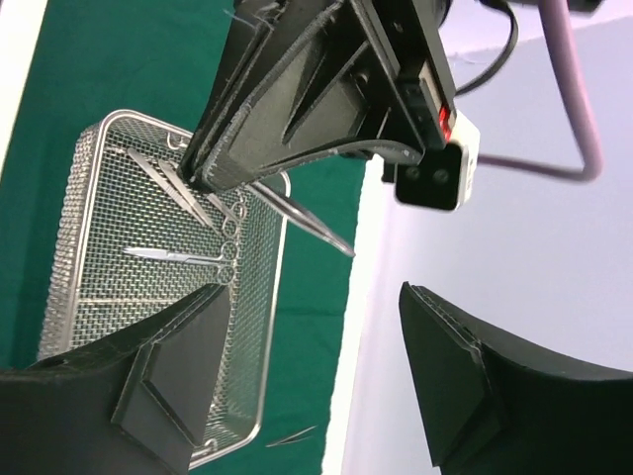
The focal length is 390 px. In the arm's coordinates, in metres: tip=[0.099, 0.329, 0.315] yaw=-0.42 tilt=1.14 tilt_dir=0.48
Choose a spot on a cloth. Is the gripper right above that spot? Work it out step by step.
Cloth: at (143, 56)
Spot straight below the gripper: (21, 240)
Offset right in the image ≈ 0.118 m
Offset up in the image ≈ 0.192 m
Image right, in the arm's axes = (cos(yaw), sin(yaw)) = (cos(-0.42), sin(-0.42)) = (0.913, -0.408)
Image up, in the arm's axes = (-sin(yaw), cos(yaw)) = (0.408, 0.913)
Move = offset right * image right + offset up * image up = 0.118 * (0.913, -0.408) + 0.192 * (0.408, 0.913) = (0.186, 0.127) m
Target = tip + move = (0.099, 0.329) + (0.186, 0.127) = (0.285, 0.456) m
Length of the move = sqrt(0.186^2 + 0.127^2) = 0.225 m
Lined up (within 0.02 m)? 0.225 >= 0.02, so no
